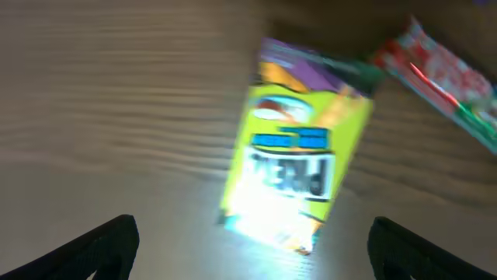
<question>need to line the fingers up with the green packet seen at (307, 109), which way, left or right?
A) left B) right</question>
<answer>B</answer>
<question>need to line the fingers up with the foil packet seen at (454, 86), which way, left or right?
A) left B) right</question>
<answer>B</answer>
<question>how far do I still have to push forward to be even with the foil packet seen at (454, 86)
A) 0.033 m B) 0.054 m C) 0.089 m</question>
<answer>C</answer>
<question>If we only count the gripper's forward direction, how far is the green packet seen at (307, 109) from the fingertips?
A) 0.025 m B) 0.093 m C) 0.048 m</question>
<answer>B</answer>
